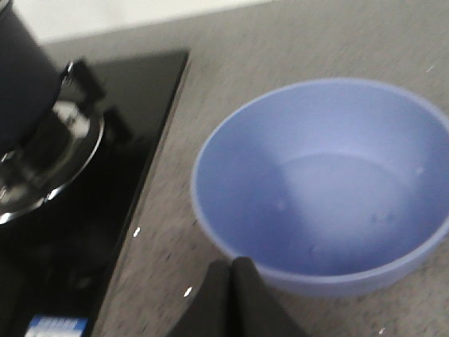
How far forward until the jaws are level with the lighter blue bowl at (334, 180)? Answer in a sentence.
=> It's 16.3 cm.
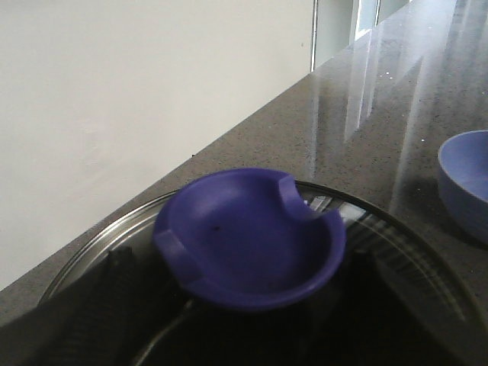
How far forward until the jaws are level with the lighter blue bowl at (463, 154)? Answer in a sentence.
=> It's 27.9 cm.
